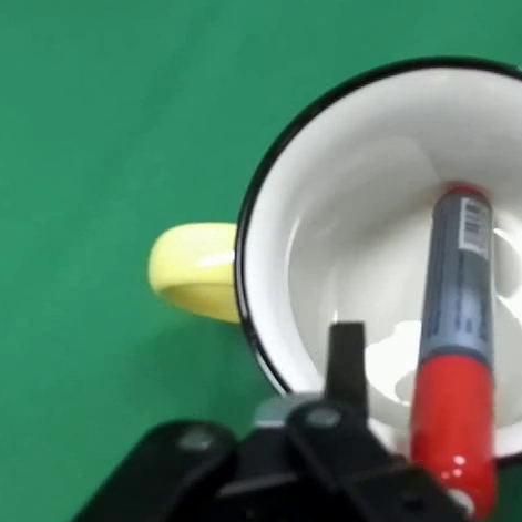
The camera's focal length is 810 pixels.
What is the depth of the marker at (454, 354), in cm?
17.8
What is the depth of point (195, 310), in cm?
20.8
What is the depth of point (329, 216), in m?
0.20
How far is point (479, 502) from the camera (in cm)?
15.0
